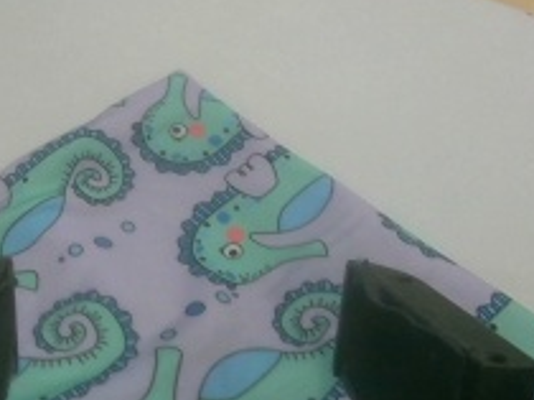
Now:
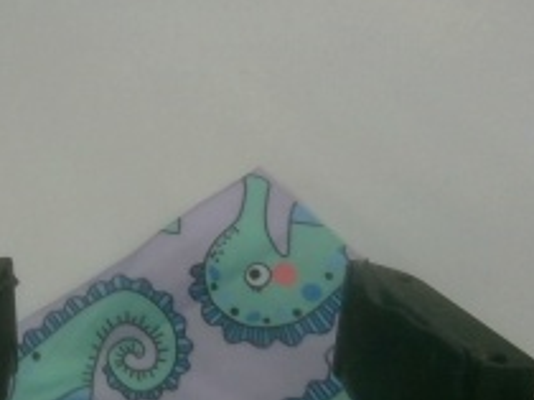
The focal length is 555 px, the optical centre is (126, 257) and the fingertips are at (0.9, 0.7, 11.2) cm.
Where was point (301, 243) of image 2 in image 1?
[207, 111]
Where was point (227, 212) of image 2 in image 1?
[157, 94]
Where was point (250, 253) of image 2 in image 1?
[173, 117]
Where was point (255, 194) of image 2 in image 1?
[176, 85]
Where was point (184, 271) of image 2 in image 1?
[127, 127]
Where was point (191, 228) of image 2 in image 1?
[132, 102]
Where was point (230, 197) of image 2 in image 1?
[159, 86]
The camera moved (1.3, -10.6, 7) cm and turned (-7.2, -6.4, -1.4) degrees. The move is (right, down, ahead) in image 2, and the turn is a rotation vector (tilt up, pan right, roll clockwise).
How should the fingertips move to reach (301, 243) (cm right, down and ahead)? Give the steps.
Same point in image 1: (207, 111)
Lens distortion: small
With the camera's turn undone = (207, 111) rotated by (7.2, 6.4, 1.4) degrees = (281, 32)
Disparity in y = 32 - 243 = -211 px
Pixels from centre = 32 - 257 = -225 px
Depth = (focal length * move down - pixels from centre * move ahead) / disparity = (555 * (-10.6) - (-225) * 7) / (-211) = (-5883 - (-1575)) / (-211) = -4308 / (-211) = 20.4 cm
Right of the camera = (x - centre x) * depth / focal length = (301 - 126) * 20.4 / 555 = 6.4 cm
Down from the camera = (y - centre y) * depth / focal length = (243 - 257) * 20.4 / 555 = -0.5 cm
Offset = (right, down, depth) - fingertips = (6.4, -0.5, 20.4) - (0.9, 0.7, 11.2) = (5.5, -1.2, 9.2) cm
Would closing now pinch that exact spot? no
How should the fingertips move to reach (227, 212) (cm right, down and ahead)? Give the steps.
Same point in image 1: (157, 94)
Lens distortion: small
With the camera's turn undone = (157, 94) rotated by (7.2, 6.4, 1.4) degrees = (228, 14)
Disparity in y = 14 - 212 = -198 px
Pixels from centre = 14 - 257 = -243 px
Depth = (focal length * move down - pixels from centre * move ahead) / disparity = (555 * (-10.6) - (-243) * 7) / (-198) = (-5883 - (-1701)) / (-198) = -4182 / (-198) = 21.1 cm
Right of the camera = (x - centre x) * depth / focal length = (227 - 126) * 21.1 / 555 = 3.8 cm
Down from the camera = (y - centre y) * depth / focal length = (212 - 257) * 21.1 / 555 = -1.7 cm
Offset = (right, down, depth) - fingertips = (3.8, -1.7, 21.1) - (0.9, 0.7, 11.2) = (2.9, -2.4, 9.9) cm
Would closing now pinch that exact spot? no
